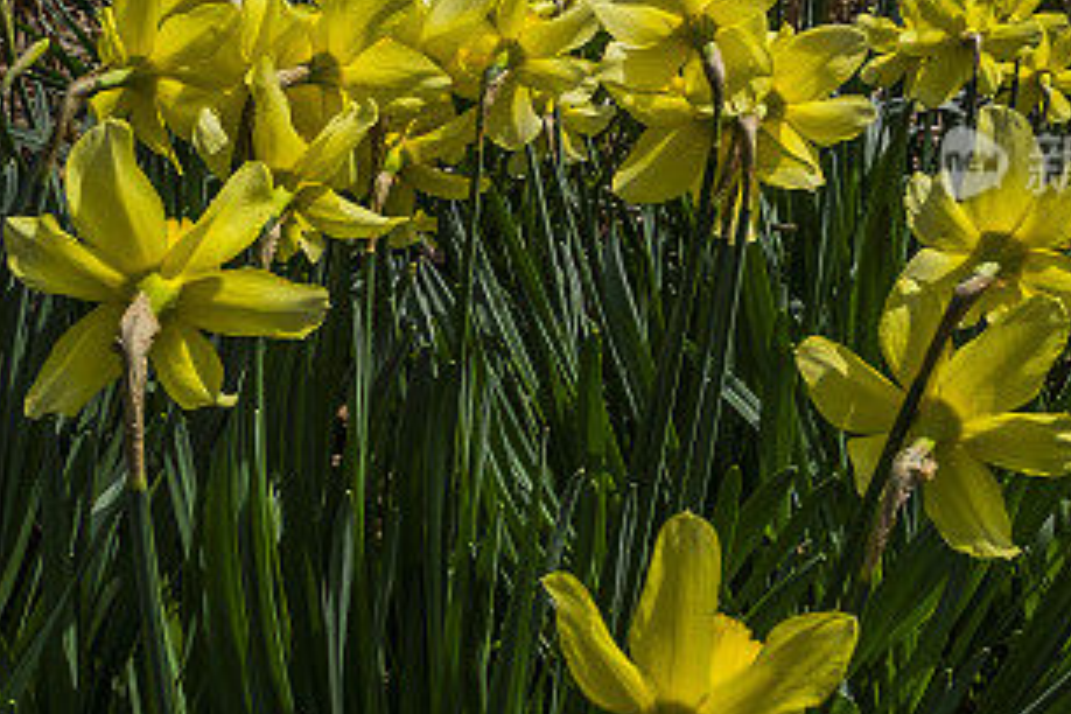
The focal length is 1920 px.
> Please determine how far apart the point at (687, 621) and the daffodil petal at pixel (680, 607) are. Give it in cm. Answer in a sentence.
Measured in 3D, the distance from the point at (687, 621) to the daffodil petal at pixel (680, 607) is 0.4 cm.
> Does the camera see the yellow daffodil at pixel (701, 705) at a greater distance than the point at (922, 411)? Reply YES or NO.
NO
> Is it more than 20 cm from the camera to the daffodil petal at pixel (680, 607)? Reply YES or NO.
YES
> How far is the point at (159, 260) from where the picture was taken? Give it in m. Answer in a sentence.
The camera sees the point at (159, 260) at a depth of 0.476 m.
